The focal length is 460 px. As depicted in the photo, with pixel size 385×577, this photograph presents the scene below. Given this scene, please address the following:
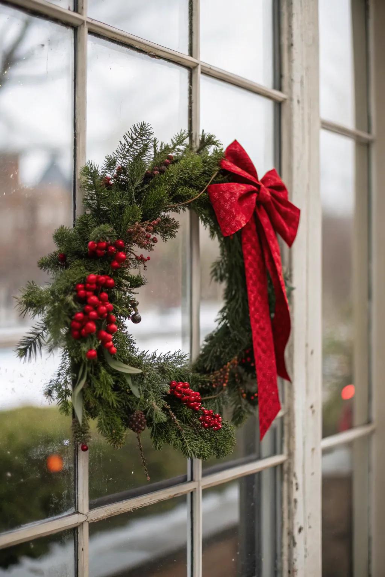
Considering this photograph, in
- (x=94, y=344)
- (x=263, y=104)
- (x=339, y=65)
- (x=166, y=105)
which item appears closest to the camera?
(x=94, y=344)

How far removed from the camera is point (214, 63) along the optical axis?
110cm

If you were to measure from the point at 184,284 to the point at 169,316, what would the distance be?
3.3 inches

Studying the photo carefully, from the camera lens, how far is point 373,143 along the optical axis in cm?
155

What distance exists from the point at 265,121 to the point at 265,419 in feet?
2.54

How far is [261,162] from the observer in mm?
1221

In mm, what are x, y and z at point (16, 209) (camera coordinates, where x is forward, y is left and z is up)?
(820, 316, 143)

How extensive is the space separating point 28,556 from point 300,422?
73cm

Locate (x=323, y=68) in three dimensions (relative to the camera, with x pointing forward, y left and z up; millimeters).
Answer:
(1384, -396, 668)

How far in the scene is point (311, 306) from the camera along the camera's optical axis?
49.6 inches

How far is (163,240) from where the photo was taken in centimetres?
93

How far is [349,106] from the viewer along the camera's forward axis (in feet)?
4.87

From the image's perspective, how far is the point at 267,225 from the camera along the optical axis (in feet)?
3.36

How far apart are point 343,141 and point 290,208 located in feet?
1.78

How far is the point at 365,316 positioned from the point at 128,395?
1006 mm

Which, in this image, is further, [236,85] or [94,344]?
[236,85]

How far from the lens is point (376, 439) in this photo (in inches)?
60.5

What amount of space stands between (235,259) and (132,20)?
0.56 m

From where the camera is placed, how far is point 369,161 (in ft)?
5.09

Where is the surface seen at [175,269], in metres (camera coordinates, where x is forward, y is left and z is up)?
(1.04, 0.04, 0.04)

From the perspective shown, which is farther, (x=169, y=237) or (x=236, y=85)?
(x=236, y=85)

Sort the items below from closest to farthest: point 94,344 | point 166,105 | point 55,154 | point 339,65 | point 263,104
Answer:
point 94,344 < point 55,154 < point 166,105 < point 263,104 < point 339,65

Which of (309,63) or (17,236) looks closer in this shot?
(17,236)
